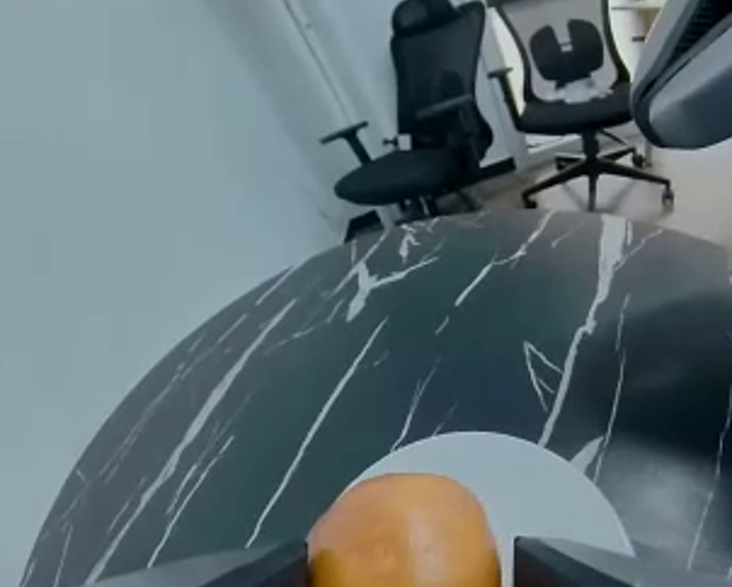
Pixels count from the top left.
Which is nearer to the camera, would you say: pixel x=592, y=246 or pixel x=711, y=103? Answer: pixel x=711, y=103
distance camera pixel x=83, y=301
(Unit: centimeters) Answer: 63.5 cm
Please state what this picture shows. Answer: The picture shows a rounded orange object between two gripper fingers, above a dark, marble-patterned table with office chairs in the background.
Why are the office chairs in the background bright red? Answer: The office chairs are not red; they are mainly black.
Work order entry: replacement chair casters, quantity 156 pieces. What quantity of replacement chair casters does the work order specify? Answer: 156 pieces
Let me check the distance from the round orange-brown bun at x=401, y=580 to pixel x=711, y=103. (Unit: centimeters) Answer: 16.3 cm
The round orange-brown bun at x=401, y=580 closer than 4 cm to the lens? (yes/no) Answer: no
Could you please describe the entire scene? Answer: A dark tabletop with white, marble-like veins and a curved edge fills much of the view, with a pale round item resting on it. At the bottom, a smooth orange object sits between two dark gripper tips. Two black office chairs stand beyond the table, and a plain pale wall is on the left.
